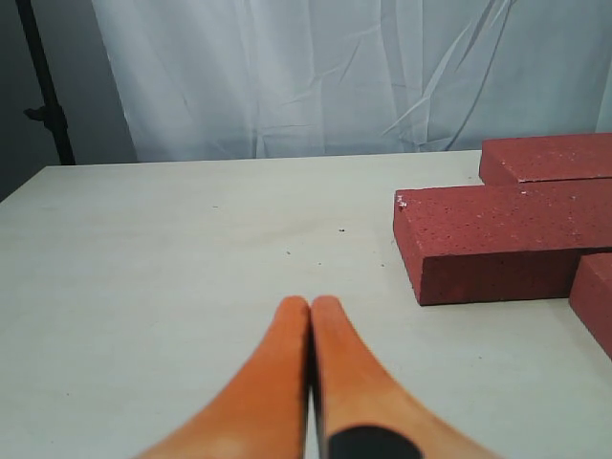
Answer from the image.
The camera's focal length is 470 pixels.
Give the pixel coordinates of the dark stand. (44, 85)
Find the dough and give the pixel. This photo doesn't show any dough.
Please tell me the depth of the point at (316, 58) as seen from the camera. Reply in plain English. Looking through the camera, the point at (316, 58) is about 67.4 centimetres away.
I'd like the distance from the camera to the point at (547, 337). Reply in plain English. Seen from the camera, the point at (547, 337) lies at a depth of 36.6 centimetres.
